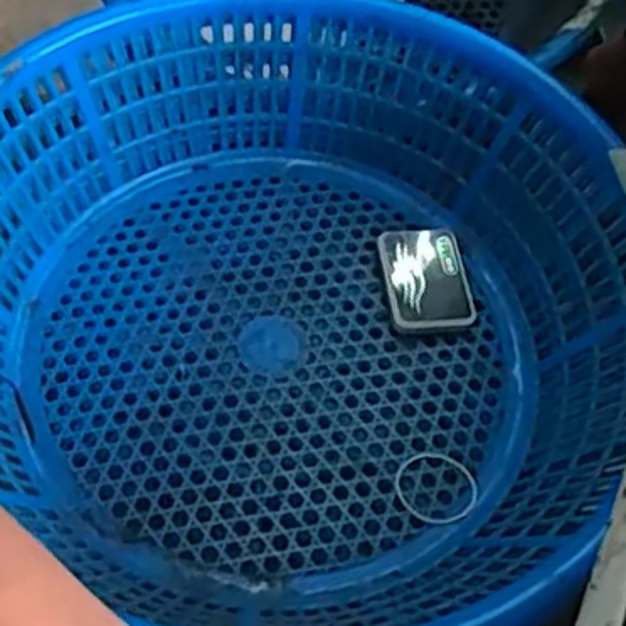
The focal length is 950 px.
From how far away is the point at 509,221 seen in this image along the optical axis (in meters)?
0.766

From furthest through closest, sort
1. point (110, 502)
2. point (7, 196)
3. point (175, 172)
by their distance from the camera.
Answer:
point (175, 172) → point (7, 196) → point (110, 502)

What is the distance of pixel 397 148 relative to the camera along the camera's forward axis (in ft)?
2.639

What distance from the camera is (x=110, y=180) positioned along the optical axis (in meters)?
0.780

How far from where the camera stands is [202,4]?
75.4 cm

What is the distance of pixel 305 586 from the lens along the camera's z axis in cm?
62.8

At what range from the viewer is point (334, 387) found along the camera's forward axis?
27.83 inches

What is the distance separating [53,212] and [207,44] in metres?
0.186

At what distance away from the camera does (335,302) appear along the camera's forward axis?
0.749 meters

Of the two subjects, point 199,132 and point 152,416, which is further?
point 199,132

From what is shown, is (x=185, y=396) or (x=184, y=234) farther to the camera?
(x=184, y=234)

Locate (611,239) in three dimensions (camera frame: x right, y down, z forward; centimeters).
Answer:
(21.4, -5.2, 69.5)

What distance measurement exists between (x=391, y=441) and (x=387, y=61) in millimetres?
310

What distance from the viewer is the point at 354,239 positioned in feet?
2.566

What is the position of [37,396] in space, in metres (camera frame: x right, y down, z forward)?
(-0.201, 0.061, 0.686)

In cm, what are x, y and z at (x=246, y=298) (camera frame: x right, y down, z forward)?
(-5.2, -1.1, 74.5)

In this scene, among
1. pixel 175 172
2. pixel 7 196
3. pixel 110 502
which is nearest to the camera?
pixel 110 502

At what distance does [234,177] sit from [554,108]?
0.264 m

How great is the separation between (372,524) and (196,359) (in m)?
0.179

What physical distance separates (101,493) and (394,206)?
34.0 cm

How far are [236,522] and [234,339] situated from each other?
146 millimetres

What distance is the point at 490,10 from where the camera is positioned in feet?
3.362
